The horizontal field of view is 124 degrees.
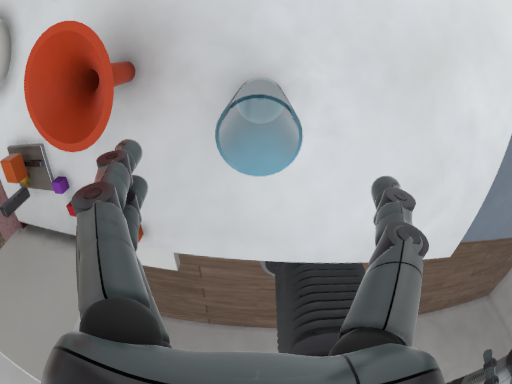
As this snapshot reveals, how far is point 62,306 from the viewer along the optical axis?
300 millimetres

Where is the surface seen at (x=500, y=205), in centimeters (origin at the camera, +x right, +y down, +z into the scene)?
(121.4, 6.7, 72.6)

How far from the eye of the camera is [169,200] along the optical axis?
36.0 centimetres

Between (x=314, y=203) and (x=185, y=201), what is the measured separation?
0.20 metres

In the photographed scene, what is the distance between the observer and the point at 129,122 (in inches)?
11.45

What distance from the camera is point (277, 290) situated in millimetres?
1006

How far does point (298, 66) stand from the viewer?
25.1 centimetres

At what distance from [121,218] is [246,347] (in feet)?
7.71

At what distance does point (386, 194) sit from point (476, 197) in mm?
458

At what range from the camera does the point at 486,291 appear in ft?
6.78

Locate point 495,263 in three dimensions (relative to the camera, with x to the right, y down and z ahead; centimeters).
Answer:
(287.0, 85.7, 170.2)

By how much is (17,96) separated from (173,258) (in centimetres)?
74.2

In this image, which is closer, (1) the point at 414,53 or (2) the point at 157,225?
(1) the point at 414,53

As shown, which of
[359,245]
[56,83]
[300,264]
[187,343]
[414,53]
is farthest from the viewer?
[187,343]

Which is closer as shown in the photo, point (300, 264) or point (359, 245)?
point (359, 245)

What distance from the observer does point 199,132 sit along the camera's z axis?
30.0 cm

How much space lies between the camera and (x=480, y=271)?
5.741 feet

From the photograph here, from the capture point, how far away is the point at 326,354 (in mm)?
623

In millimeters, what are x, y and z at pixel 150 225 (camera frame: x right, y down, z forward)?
(-188, 60, 391)

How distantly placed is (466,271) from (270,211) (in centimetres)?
271.7

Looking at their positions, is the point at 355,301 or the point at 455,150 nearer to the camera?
the point at 355,301

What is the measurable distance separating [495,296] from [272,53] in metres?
4.37

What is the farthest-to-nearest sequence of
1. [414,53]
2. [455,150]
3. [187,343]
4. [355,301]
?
[187,343] → [455,150] → [414,53] → [355,301]
